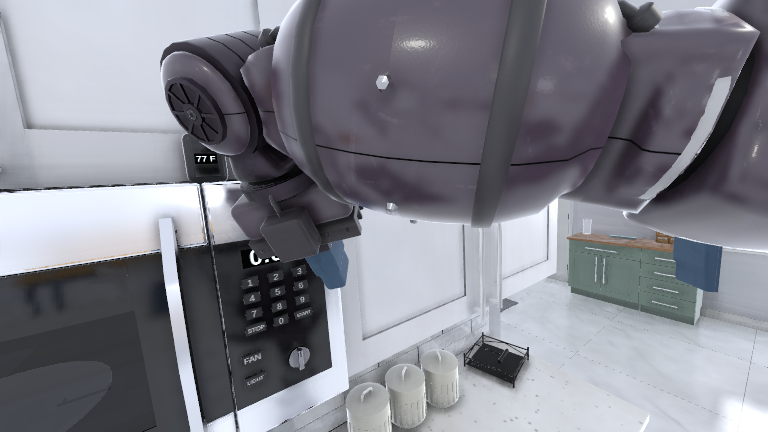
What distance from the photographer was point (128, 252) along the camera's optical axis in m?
0.323

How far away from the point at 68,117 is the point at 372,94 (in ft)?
1.562

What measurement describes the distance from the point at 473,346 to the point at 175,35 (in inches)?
56.87

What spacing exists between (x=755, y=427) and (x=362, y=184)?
329.2cm

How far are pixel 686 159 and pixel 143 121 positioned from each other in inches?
21.35

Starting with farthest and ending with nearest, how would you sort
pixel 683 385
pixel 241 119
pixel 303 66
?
pixel 683 385, pixel 241 119, pixel 303 66

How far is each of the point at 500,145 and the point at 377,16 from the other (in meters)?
0.059

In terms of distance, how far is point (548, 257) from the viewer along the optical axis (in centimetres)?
107.6

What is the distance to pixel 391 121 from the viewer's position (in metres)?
0.094

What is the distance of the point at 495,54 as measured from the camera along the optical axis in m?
0.081

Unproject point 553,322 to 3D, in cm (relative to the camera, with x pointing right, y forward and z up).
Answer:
(198.6, 316.6, -124.8)

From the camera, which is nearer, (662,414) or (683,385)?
(662,414)

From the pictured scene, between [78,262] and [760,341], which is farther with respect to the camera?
[760,341]

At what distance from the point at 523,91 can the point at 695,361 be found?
3.828 meters

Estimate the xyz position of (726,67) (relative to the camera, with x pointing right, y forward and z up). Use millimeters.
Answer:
(102, 80, 44)

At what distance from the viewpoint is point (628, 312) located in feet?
10.747

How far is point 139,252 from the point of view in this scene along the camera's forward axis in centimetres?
32.8

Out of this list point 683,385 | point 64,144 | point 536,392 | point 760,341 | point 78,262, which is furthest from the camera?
point 760,341

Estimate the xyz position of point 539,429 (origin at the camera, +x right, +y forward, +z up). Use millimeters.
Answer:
(520, 903, -714)

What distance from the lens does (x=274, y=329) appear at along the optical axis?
42.4cm

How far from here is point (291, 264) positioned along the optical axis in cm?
43.1

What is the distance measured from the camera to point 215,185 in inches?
14.46
